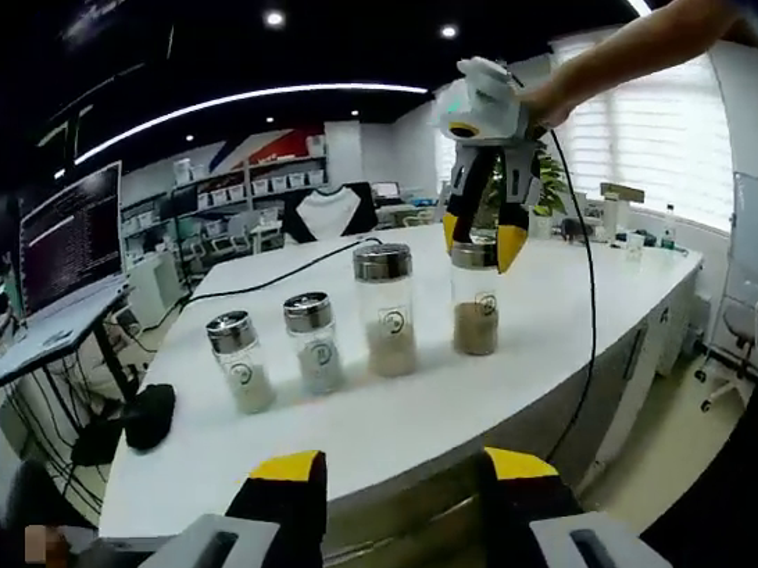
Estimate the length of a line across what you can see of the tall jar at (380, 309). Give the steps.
True size ≈ 4.8 cm
Edges: (360, 311), (412, 308)
Size in the image = √((412 - 360)² + (311 - 308)²) = 52 px
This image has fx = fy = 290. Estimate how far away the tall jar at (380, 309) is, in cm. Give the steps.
Depth = focal length · true size / size in the image = 290 · 4.8 / 52 = 26.8 cm
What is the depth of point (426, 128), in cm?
397.1
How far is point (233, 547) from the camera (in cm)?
4.3
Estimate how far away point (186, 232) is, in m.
2.737
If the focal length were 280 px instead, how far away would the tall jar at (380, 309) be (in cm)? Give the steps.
Depth = focal length · true size / size in the image = 280 · 4.8 / 52 = 25.8 cm
